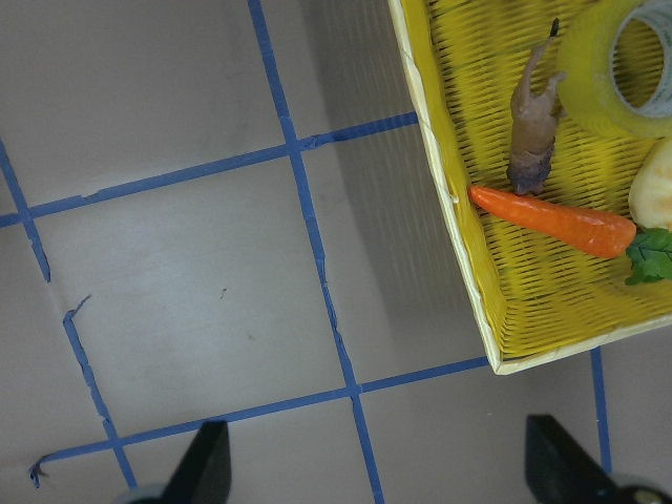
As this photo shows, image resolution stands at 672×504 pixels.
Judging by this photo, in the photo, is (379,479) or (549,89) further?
(379,479)

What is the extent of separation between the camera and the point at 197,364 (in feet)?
1.521

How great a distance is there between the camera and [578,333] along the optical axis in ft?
1.283

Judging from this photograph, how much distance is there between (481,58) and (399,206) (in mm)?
136

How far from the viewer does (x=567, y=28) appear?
38.4cm

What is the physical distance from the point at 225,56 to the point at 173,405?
0.326m

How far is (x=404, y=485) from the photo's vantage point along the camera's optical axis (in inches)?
19.60

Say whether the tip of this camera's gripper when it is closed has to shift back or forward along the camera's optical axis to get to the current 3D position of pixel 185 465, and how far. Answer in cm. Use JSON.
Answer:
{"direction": "back", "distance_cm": 4.2}

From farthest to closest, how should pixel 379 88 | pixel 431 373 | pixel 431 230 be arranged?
1. pixel 431 373
2. pixel 431 230
3. pixel 379 88

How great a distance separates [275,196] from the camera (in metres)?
0.425

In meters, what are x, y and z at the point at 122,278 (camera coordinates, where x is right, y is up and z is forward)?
(-0.195, -0.023, 0.442)

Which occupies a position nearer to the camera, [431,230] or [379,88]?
[379,88]

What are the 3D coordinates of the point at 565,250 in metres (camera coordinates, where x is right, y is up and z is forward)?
(0.203, 0.003, 0.433)

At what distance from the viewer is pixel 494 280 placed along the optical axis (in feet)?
1.366

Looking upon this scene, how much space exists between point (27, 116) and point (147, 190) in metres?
0.114

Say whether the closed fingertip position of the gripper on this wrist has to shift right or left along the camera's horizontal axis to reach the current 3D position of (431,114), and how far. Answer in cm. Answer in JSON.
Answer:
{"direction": "right", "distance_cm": 5.5}

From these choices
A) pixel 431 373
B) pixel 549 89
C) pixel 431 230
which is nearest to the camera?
pixel 549 89

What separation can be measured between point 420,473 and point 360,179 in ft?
0.994

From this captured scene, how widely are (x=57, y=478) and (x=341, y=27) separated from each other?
0.513 meters

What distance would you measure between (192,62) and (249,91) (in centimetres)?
5.1

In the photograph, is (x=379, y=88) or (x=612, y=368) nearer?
(x=379, y=88)

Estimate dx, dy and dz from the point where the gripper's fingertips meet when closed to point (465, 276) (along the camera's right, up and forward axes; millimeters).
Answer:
(85, 40, 211)

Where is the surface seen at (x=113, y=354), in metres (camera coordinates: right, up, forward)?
(-0.211, -0.095, 0.461)

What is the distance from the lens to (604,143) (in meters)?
0.414

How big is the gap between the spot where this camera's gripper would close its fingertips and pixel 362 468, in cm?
36.9

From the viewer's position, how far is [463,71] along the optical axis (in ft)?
1.300

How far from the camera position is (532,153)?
1.245ft
